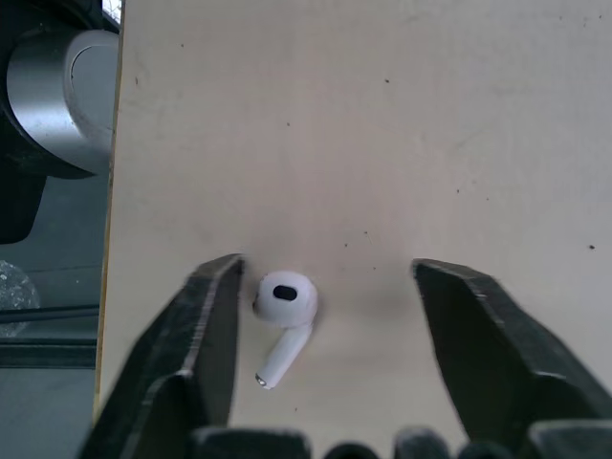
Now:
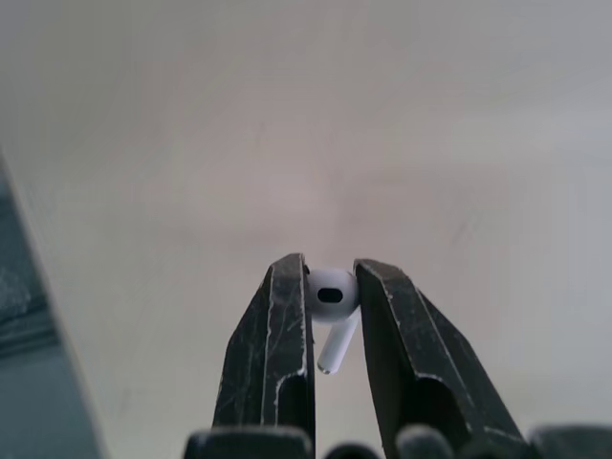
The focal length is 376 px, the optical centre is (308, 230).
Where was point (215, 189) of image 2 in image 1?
[335, 107]
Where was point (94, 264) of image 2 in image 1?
[176, 156]
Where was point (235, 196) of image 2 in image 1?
[356, 120]
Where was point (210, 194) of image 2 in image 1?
[329, 111]
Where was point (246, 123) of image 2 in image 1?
[386, 49]
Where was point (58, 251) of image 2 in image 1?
[144, 132]
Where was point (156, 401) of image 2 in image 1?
hidden
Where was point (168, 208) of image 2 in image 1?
[278, 116]
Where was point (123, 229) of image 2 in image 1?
[222, 125]
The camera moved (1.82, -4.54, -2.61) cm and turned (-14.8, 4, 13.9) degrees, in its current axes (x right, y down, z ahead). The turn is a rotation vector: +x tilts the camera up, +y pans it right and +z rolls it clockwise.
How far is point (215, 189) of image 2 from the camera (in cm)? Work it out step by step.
Same point in image 1: (335, 107)
Lens distortion: small
With the camera's turn undone = (335, 107) rotated by (14.8, -4, -13.9) degrees = (263, -13)
Parallax in y = -13 - 189 = -202 px
Pixels from centre = -13 - 230 = -243 px
Depth = (focal length × move down - pixels from centre × move ahead) / parallax = (376 × (-4.54) - (-243) × (-2.61)) / (-202) = (-1707.04 - 634.23) / (-202) = -2341.27 / (-202) = 11.6 cm
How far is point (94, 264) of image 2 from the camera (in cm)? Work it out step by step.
Same point in image 1: (176, 156)
Lens distortion: small
With the camera's turn undone = (176, 156) rotated by (14.8, -4, -13.9) degrees = (106, 87)
Parallax in y = 87 - 264 = -177 px
Pixels from centre = 87 - 230 = -143 px
Depth = (focal length × move down - pixels from centre × move ahead) / parallax = (376 × (-4.54) - (-143) × (-2.61)) / (-177) = (-1707.04 - 373.23) / (-177) = -2080.27 / (-177) = 11.8 cm
